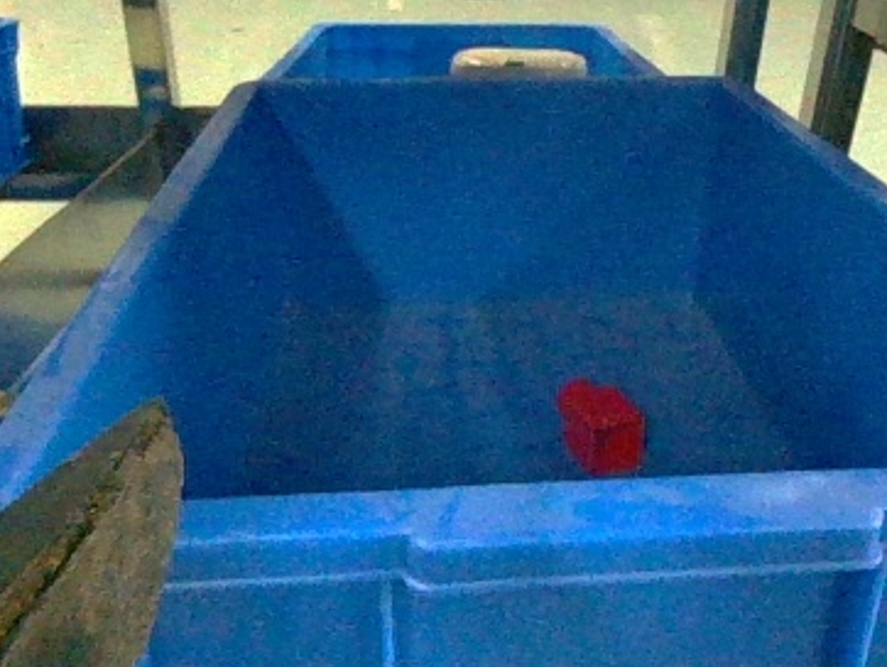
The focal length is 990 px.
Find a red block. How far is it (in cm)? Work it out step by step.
Pixel: (601, 430)
Edges: (564, 427), (645, 427)
Apparent size = 645 − 564 = 81 px
Actual size ≈ 4.6 cm
Distance = focal length × actual size ÷ apparent size = 990 × 4.6 ÷ 81 = 56.2 cm
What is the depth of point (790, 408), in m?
0.573
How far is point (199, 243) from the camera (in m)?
0.475
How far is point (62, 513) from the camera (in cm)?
7.9
